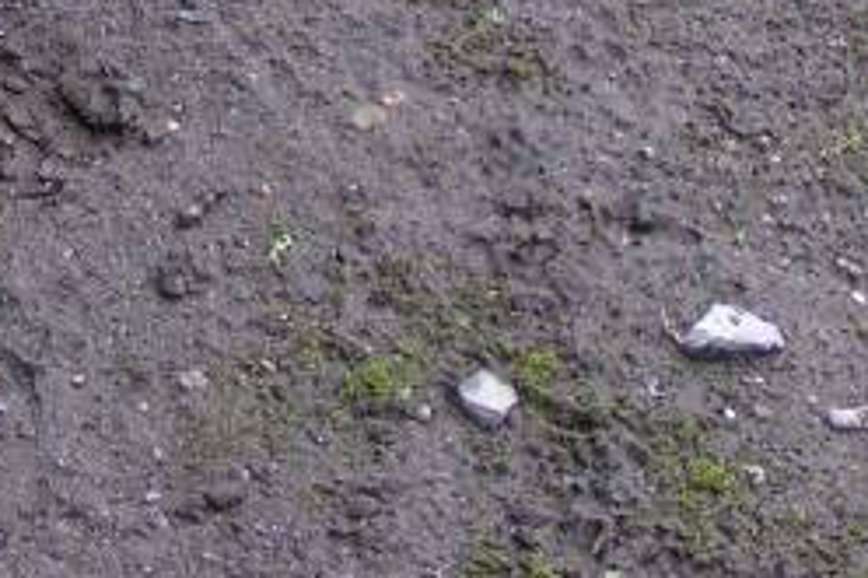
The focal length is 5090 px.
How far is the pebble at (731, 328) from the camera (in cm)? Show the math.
Opposite edges: (678, 337), (784, 337)
True span ≈ 3.8 cm
Span in pixels = 784 - 678 = 106 px
Distance from the camera = focal length * true span / span in pixels = 5090 * 3.8 / 106 = 182.5 cm
